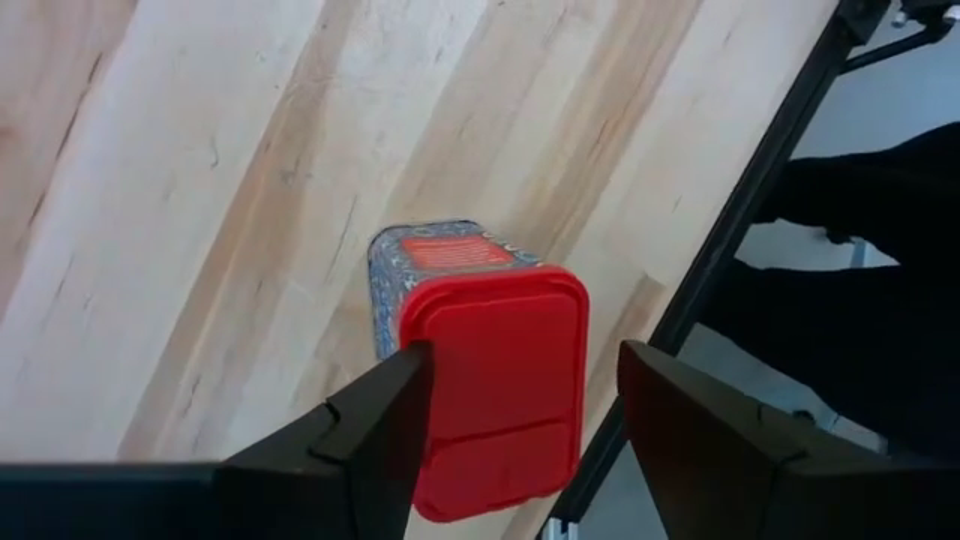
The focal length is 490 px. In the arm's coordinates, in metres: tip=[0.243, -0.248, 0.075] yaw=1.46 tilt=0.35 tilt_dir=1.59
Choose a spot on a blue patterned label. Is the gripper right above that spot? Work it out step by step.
Blue patterned label: at (425, 252)
Going straight down, the gripper lands at: (523, 352)
Error right in the picture: about -0.014 m
Error up in the picture: about 0.016 m
Picture right, in the arm's axes = (cos(yaw), sin(yaw)) = (cos(1.46), sin(1.46)) = (0.111, 0.994)
Picture up, in the arm's axes = (-sin(yaw), cos(yaw)) = (-0.994, 0.111)
Move = error right * picture right + error up * picture up = -0.014 * (0.111, 0.994) + 0.016 * (-0.994, 0.111) = (-0.017, -0.012) m
Target = tip + move = (0.243, -0.248) + (-0.017, -0.012) = (0.226, -0.260) m
Length of the move = sqrt((-0.017)^2 + (-0.012)^2) = 0.021 m
Lined up (within 0.02 m)? 0.021 >= 0.02, so no
